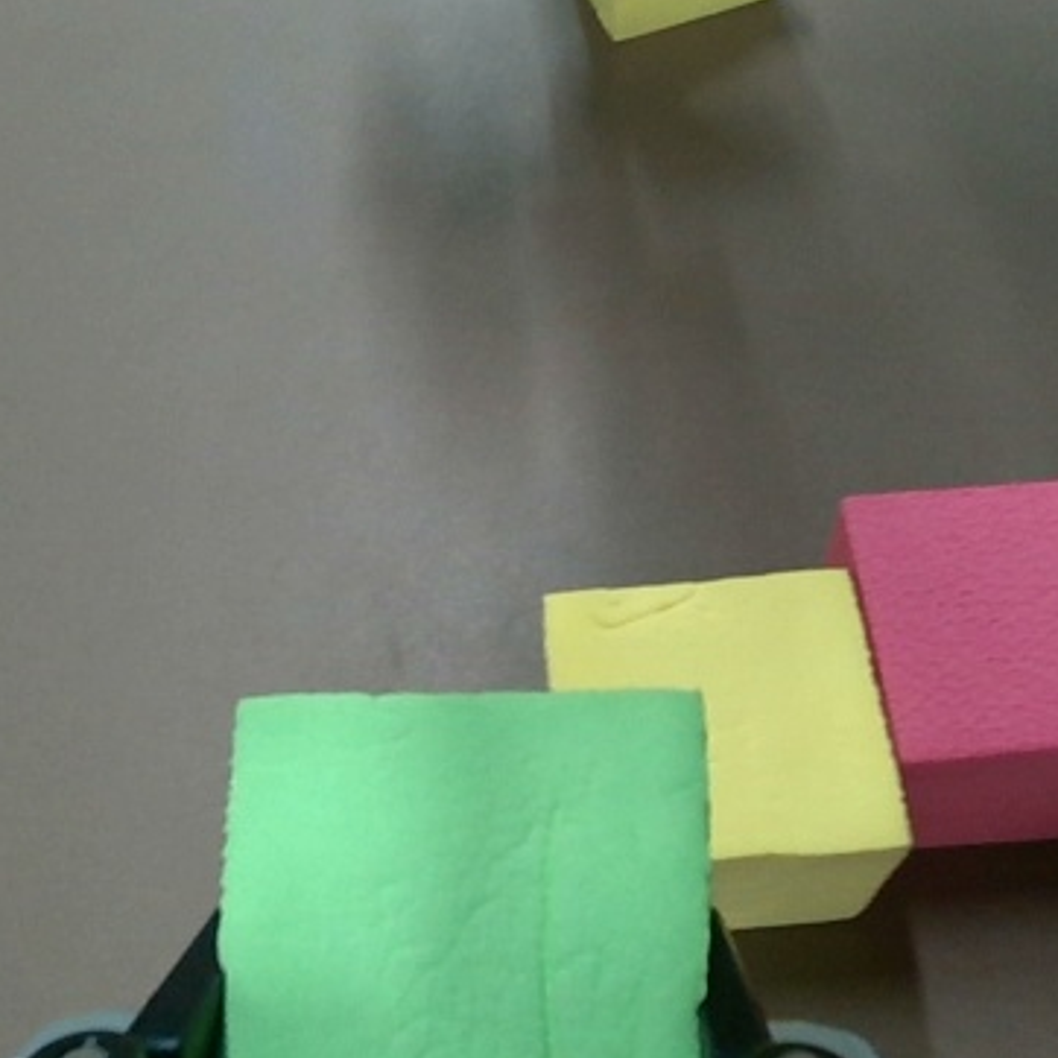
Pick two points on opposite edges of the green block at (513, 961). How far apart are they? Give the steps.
Actual span ≈ 5.6 cm
Opposite edges: (223, 961), (705, 961)
Span in the image = 705 − 223 = 482 px
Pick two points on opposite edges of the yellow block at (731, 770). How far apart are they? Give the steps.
Actual span ≈ 7.5 cm
Opposite edges: (695, 587), (763, 925)
Span in the image = √((763 − 695)² + (925 − 587)²) = 345 px
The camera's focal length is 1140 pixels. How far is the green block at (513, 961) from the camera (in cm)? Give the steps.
Distance = focal length × actual span ÷ span in the image = 1140 × 5.6 ÷ 482 = 13.2 cm
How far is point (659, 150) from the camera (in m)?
0.380
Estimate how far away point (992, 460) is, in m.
0.310
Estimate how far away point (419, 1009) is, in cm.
12.8
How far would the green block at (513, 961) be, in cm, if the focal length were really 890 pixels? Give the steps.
Distance = focal length × actual span ÷ span in the image = 890 × 5.6 ÷ 482 = 10.3 cm
